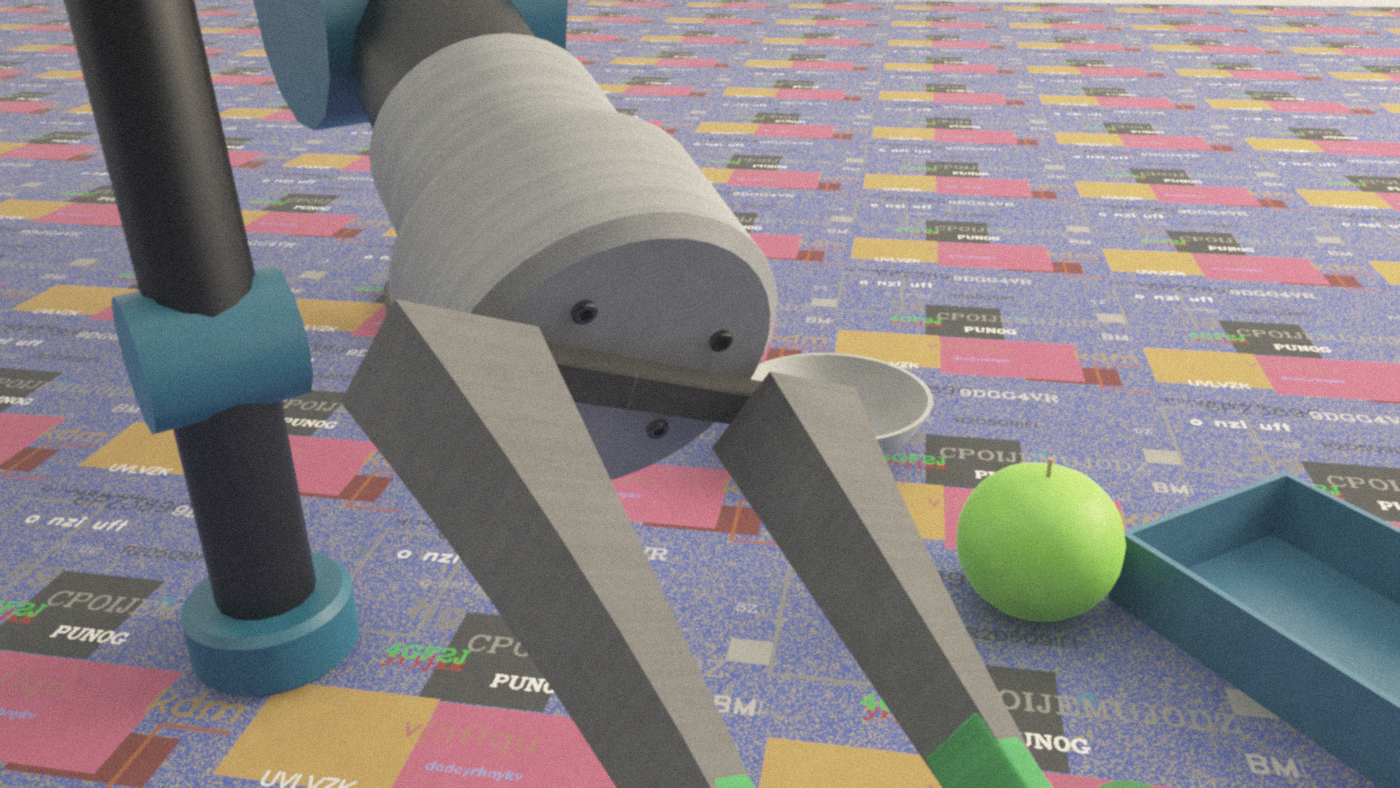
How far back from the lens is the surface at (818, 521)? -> 0.221 meters
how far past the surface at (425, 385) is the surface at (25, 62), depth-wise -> 1.907 meters
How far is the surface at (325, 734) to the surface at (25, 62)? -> 2.024 meters
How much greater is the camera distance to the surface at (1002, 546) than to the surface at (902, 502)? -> 0.335 meters
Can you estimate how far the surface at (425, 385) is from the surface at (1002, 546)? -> 0.436 meters
